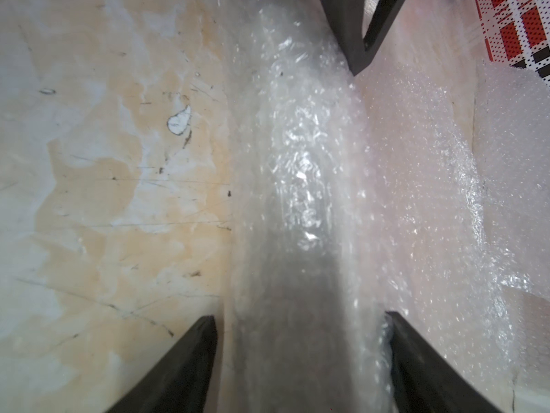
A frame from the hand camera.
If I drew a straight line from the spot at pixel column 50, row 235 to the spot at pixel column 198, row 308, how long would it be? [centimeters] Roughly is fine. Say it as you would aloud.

six centimetres

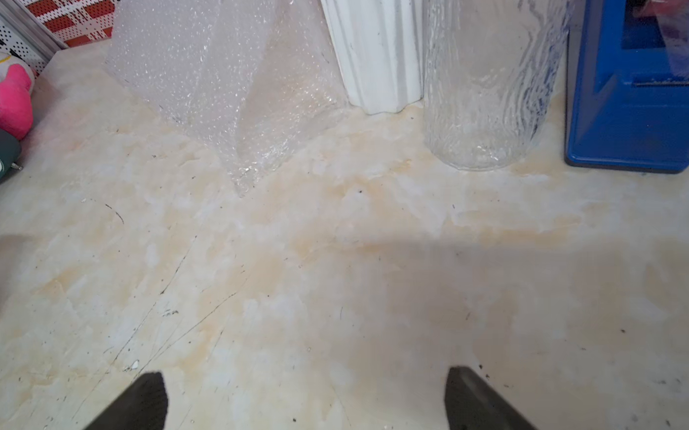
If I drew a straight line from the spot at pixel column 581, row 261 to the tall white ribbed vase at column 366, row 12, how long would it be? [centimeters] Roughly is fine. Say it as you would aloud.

twenty-one centimetres

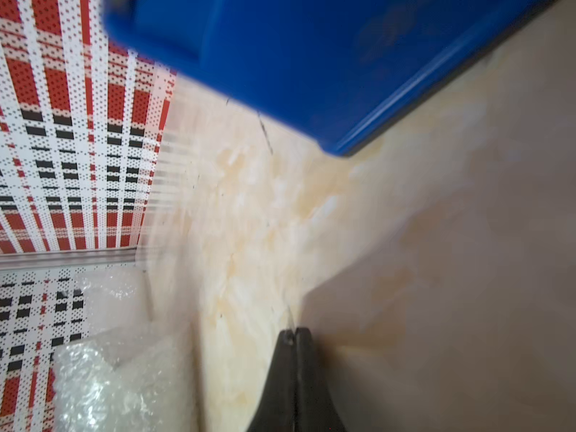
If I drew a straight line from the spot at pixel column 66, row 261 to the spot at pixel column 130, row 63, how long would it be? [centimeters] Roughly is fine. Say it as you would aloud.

sixty-two centimetres

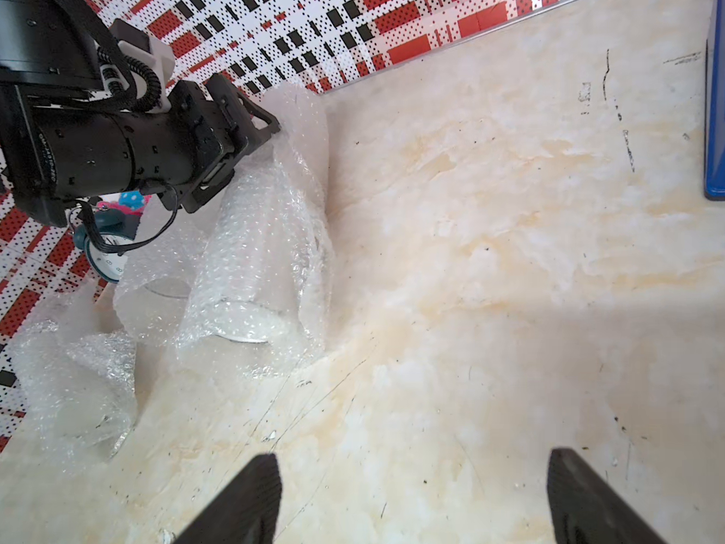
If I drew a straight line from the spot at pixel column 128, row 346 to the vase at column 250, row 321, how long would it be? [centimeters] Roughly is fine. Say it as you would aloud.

twenty-five centimetres

